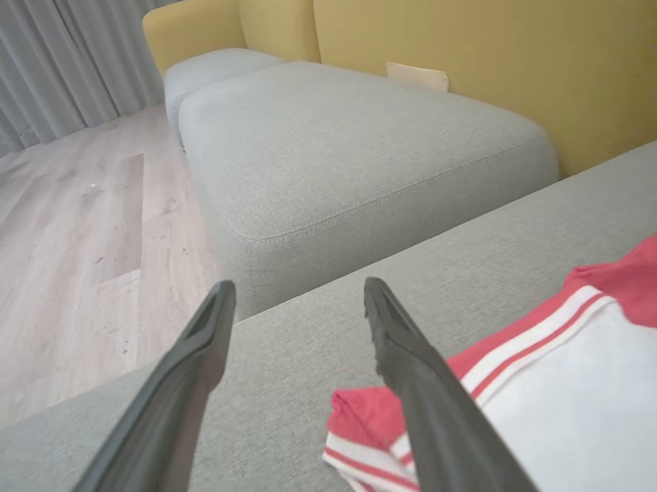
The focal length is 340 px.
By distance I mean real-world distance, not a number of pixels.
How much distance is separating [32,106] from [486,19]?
3.480 metres

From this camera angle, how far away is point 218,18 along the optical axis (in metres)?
2.111

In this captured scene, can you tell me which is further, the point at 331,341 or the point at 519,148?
the point at 519,148

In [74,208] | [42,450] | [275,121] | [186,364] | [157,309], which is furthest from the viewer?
[74,208]

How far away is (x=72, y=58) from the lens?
254.7 cm

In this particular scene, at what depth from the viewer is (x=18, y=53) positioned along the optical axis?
7.762 feet

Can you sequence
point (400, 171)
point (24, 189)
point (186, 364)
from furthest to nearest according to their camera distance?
point (24, 189) > point (400, 171) > point (186, 364)

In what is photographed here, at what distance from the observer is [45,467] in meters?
0.190

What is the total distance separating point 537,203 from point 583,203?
3.7 cm

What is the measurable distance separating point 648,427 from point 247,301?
0.402 meters

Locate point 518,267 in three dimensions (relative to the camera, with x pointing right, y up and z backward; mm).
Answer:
(144, -17, -265)

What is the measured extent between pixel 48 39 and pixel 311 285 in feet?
11.171

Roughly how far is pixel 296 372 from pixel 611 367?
0.579ft

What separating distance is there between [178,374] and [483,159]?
0.531 metres

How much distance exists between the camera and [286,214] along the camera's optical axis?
44.7cm

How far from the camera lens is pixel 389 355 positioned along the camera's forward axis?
0.084m

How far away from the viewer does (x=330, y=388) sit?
205 mm

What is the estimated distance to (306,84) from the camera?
2.883ft

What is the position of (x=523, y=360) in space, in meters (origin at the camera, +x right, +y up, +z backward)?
(0.107, -0.063, -0.189)

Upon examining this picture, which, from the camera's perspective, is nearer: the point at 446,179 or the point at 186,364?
the point at 186,364

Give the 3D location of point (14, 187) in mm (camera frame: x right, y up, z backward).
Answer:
(-1952, 371, -1866)

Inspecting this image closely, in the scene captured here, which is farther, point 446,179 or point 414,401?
point 446,179

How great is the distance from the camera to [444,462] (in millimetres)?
60
